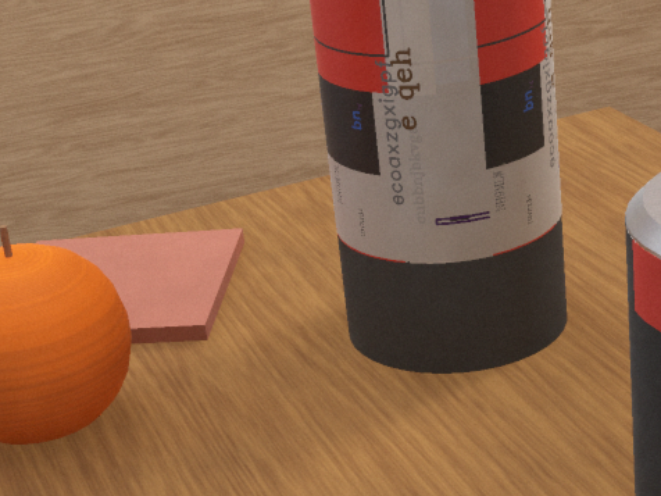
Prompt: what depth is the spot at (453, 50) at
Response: About 503 mm

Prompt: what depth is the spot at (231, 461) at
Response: About 510 mm

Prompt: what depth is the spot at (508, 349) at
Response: About 547 mm

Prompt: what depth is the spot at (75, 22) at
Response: About 2824 mm

